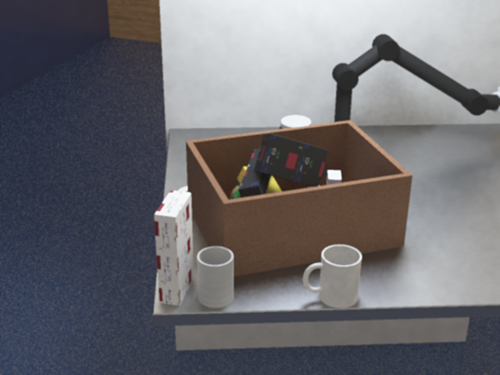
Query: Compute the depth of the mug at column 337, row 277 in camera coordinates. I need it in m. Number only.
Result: 1.42
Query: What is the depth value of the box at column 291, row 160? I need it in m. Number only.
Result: 1.57
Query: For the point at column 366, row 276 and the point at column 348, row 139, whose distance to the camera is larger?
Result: point at column 348, row 139
